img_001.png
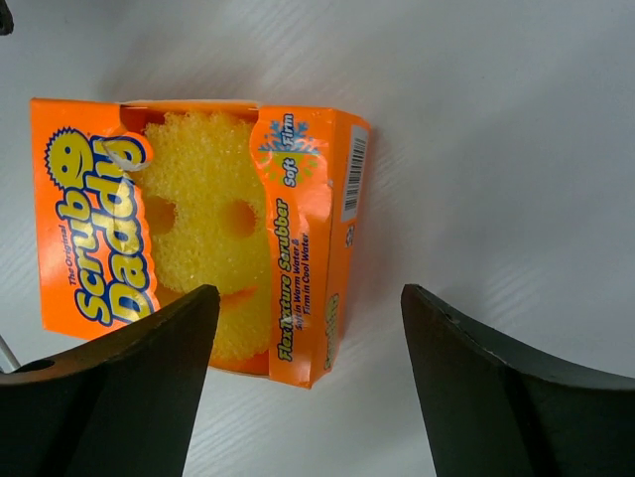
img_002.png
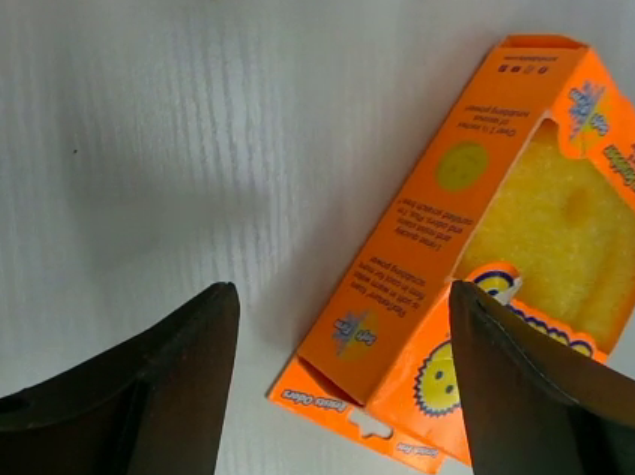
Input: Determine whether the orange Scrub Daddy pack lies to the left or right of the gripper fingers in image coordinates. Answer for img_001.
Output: left
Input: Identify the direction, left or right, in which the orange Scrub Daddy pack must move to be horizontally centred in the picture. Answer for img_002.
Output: left
